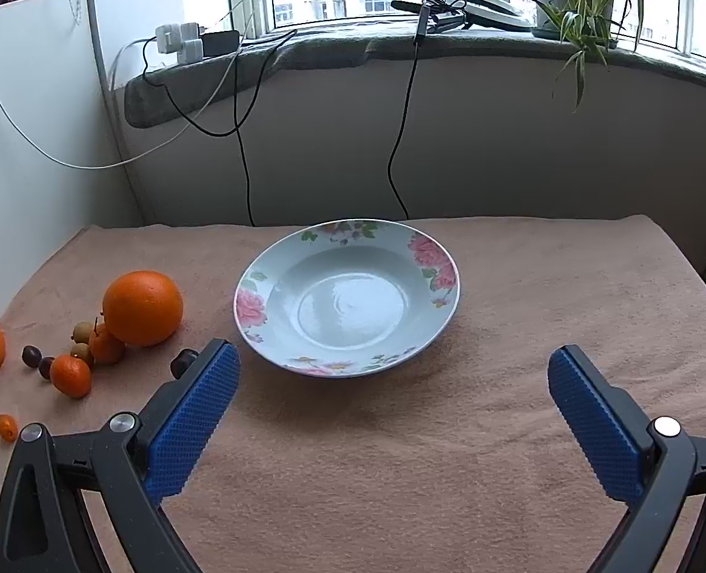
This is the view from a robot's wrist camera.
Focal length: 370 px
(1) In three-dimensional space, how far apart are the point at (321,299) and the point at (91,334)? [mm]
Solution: 223
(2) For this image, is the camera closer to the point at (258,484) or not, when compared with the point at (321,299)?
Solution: yes
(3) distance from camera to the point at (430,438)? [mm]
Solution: 216
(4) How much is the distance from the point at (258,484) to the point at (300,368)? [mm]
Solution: 81
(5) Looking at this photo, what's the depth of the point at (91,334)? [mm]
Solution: 281
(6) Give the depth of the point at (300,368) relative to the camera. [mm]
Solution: 233
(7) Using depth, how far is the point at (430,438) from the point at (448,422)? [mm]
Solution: 17
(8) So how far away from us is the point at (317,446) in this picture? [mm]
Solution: 220
